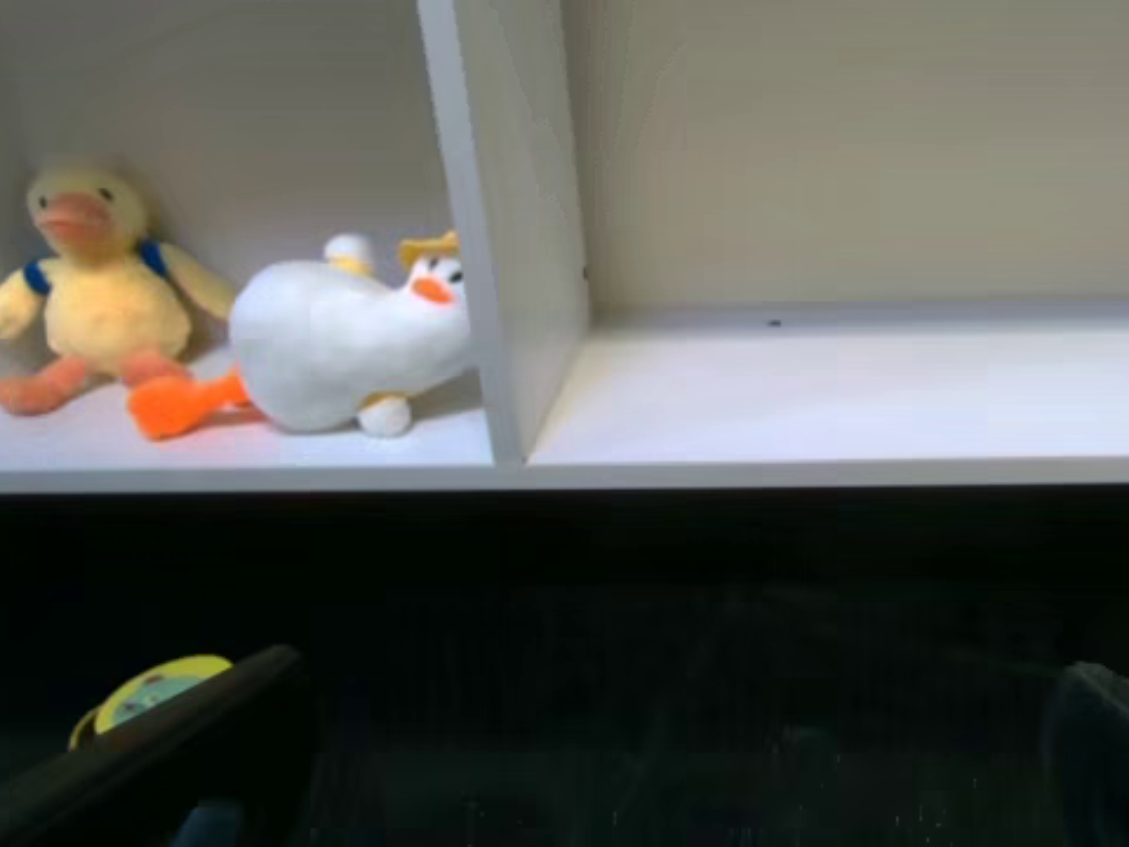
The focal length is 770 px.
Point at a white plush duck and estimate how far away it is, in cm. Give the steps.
Location: (349, 344)
Edge pixels: (297, 263), (301, 430)
Span in pixels = √((301 − 297)² + (430 − 263)²) = 167 px
True span ≈ 7.3 cm
Depth = focal length × true span / span in pixels = 770 × 7.3 / 167 = 33.7 cm
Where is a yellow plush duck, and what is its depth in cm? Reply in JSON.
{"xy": [104, 292], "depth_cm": 39.8}
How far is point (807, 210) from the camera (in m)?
0.443
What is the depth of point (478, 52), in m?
0.274
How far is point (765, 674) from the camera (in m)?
0.319
